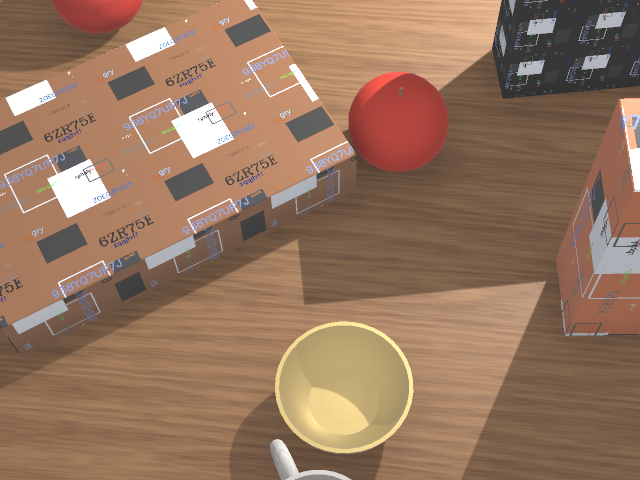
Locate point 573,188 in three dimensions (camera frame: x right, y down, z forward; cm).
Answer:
(21.0, -4.3, 91.3)

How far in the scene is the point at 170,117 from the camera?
88.4 centimetres

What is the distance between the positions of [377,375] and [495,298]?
11.6 centimetres

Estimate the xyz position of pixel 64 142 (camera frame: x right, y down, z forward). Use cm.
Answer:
(-20.3, -7.7, 87.5)

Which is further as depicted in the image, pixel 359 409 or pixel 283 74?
pixel 283 74

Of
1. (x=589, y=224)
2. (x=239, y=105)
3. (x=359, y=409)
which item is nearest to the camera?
(x=589, y=224)

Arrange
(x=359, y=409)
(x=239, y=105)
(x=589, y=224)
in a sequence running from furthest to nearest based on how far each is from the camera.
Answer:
(x=239, y=105)
(x=359, y=409)
(x=589, y=224)

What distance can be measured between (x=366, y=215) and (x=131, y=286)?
0.200m

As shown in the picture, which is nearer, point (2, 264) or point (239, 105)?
point (2, 264)

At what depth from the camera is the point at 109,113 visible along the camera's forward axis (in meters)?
0.887

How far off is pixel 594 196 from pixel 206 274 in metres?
0.314

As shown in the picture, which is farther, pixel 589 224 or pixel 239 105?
pixel 239 105

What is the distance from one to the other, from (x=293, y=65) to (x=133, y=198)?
0.572 feet

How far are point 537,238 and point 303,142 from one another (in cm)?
20.5

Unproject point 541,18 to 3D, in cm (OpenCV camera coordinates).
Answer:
(17.3, -17.3, 85.9)

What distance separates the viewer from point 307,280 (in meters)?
0.879

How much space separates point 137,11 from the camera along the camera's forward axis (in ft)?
3.196

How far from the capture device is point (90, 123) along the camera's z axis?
2.897 ft

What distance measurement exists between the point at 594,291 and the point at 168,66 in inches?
15.26

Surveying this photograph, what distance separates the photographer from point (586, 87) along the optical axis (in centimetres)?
95.1

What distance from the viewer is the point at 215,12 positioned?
93.2 centimetres

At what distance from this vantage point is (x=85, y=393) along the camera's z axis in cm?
83.9

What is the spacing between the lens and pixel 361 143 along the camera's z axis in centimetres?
88.2
